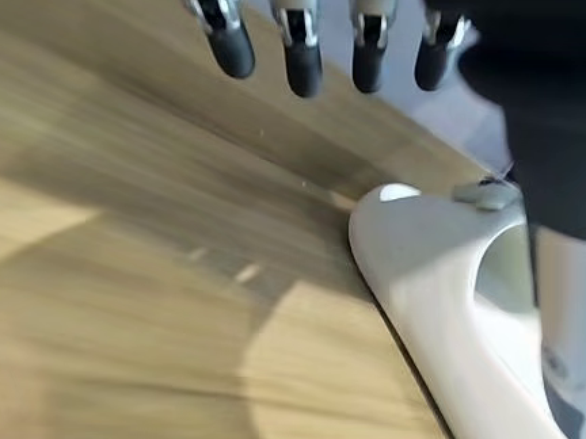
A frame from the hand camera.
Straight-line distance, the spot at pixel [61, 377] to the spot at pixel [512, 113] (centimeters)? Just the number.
9.5
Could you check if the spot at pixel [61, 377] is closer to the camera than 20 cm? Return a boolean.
true
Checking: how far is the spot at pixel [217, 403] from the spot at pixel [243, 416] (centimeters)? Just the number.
0.7
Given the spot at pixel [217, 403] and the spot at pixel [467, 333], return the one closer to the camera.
spot at pixel [217, 403]
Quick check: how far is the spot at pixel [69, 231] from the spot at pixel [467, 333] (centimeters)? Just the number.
13.3
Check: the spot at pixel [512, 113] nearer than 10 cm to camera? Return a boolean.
true
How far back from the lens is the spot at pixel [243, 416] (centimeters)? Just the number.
10.0
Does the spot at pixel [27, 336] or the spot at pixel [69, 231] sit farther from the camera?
spot at pixel [69, 231]
